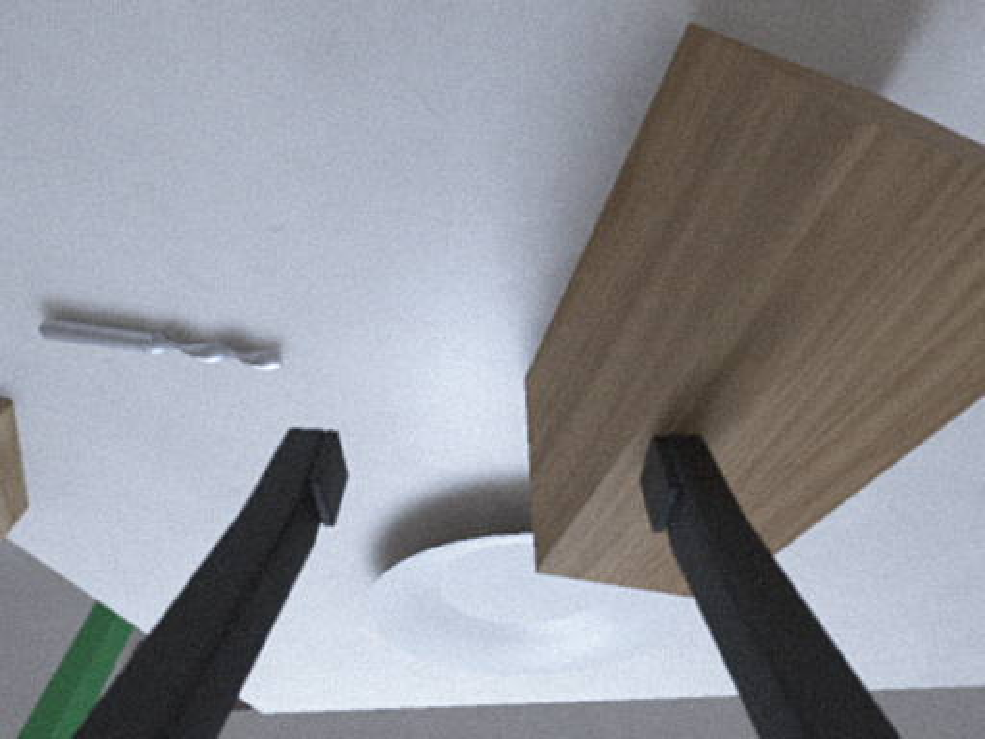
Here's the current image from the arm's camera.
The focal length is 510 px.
- fingertip-to-drill bit distance (centimetres): 16
- fingers to the spot at (410, 68) forward along the tool axis (centimetres): 9
- the block at (757, 308) horizontal offset from tool tip (centimetres): 5 to the right
- the spot at (410, 68) L/R of the fingertips: left
- the spot at (85, 79) offset left or right of the fingertips (centimetres): 12 to the left
